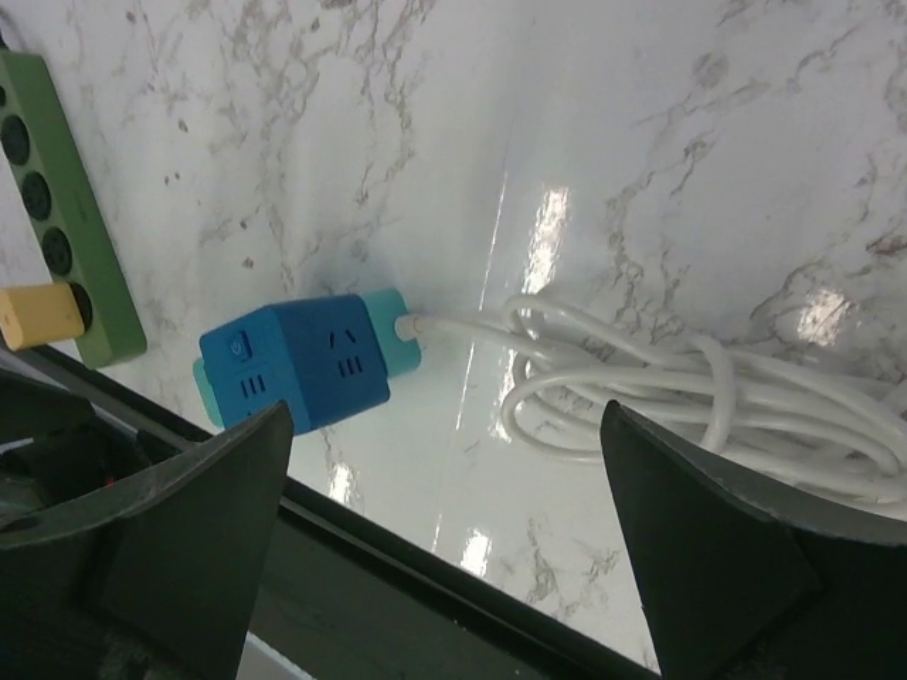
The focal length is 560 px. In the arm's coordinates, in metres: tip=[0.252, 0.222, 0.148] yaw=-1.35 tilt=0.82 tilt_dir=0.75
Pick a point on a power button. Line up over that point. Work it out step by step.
Power button: pixel (237, 347)
Where the gripper would land: (582, 339)
Error right in the image ~ -0.134 m
Error up in the image ~ 0.000 m
Image right, in the arm's axes = (cos(yaw), sin(yaw)) = (cos(-1.35), sin(-1.35)) = (0.219, -0.976)
Image up, in the arm's axes = (-sin(yaw), cos(yaw)) = (0.976, 0.219)
Move = error right * image right + error up * image up = -0.134 * (0.219, -0.976) + 0.000 * (0.976, 0.219) = (-0.029, 0.131) m
New position = tip + move = (0.252, 0.222) + (-0.029, 0.131) = (0.223, 0.353) m
Distance to move = sqrt((-0.029)**2 + 0.131**2) = 0.134 m
Lined up already (within 0.02 m)? 0.134 >= 0.02, so no
